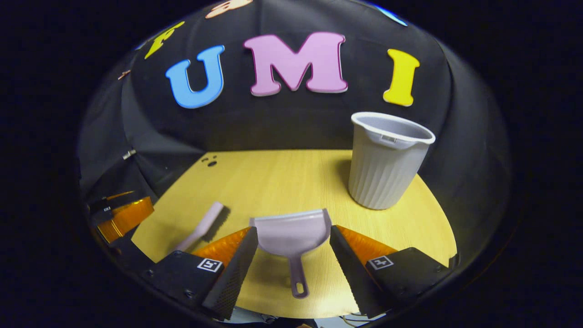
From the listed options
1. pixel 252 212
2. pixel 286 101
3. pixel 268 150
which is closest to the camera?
pixel 252 212

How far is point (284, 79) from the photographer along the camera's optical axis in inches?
14.22

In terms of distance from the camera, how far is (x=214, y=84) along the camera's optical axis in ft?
1.226

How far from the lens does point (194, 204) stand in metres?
0.317

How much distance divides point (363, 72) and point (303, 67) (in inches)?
7.52

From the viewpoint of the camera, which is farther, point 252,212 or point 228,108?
point 228,108

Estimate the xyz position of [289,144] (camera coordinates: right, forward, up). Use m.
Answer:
(-0.009, 0.552, 0.099)

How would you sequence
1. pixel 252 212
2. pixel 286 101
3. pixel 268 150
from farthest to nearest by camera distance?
pixel 268 150
pixel 286 101
pixel 252 212

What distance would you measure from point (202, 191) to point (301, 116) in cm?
41.6

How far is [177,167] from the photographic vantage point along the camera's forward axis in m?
0.616

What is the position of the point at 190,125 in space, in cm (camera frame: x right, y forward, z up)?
(-45.1, 50.3, 21.1)

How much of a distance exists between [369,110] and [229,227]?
55.1 cm

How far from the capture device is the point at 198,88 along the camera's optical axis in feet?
1.228

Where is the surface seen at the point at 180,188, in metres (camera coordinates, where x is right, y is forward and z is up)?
(-0.369, 0.373, -0.080)

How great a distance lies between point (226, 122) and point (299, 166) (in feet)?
1.117

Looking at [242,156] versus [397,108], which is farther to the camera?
[242,156]

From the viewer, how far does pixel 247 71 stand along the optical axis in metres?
0.351

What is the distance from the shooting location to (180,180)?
41.4cm

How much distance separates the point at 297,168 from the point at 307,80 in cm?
31.0

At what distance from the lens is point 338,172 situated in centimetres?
41.6

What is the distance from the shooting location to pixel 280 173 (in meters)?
0.425

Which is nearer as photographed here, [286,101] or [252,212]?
[252,212]

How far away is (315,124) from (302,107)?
3.27 inches
